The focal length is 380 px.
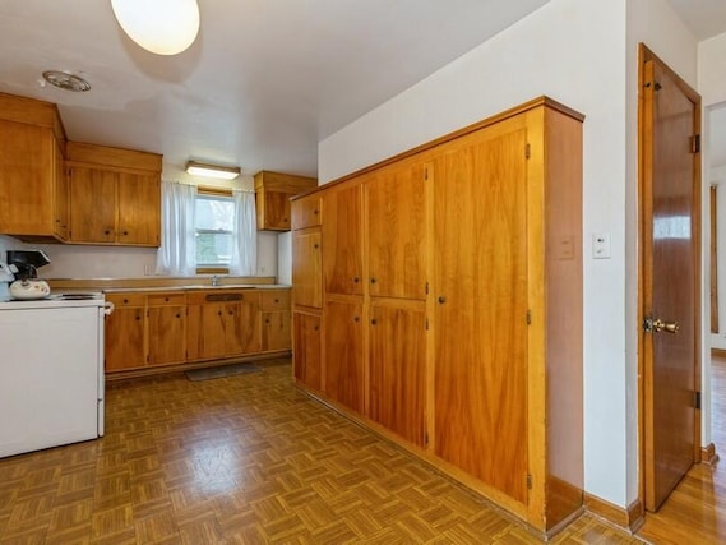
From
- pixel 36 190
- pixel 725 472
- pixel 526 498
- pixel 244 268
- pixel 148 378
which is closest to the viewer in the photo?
pixel 526 498

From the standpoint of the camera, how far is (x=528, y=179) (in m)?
1.68

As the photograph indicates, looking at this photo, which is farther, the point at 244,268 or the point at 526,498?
the point at 244,268

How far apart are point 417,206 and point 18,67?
2.75 meters

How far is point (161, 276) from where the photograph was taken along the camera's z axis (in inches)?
182

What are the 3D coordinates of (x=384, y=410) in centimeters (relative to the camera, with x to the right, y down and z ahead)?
(14, 91, 255)

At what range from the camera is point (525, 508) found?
1716 mm

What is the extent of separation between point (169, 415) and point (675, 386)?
337cm

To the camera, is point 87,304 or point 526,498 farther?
point 87,304

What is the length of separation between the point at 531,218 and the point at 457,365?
2.70 feet

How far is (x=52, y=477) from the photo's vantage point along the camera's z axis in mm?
2078

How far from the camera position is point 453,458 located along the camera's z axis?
6.73ft

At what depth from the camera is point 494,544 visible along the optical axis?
162 centimetres

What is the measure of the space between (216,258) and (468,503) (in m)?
4.26

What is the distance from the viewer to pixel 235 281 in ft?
17.1

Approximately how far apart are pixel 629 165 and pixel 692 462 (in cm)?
181

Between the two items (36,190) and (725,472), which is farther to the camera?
(36,190)

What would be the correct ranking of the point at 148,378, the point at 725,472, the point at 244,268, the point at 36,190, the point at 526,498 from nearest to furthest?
1. the point at 526,498
2. the point at 725,472
3. the point at 36,190
4. the point at 148,378
5. the point at 244,268

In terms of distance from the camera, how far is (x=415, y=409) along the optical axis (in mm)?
2301

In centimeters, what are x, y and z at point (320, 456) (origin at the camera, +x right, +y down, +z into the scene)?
(-26, 113, 237)

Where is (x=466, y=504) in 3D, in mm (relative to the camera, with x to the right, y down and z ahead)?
(498, 1126, 1890)

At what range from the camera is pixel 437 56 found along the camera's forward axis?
2.41 m

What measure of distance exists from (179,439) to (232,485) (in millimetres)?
791
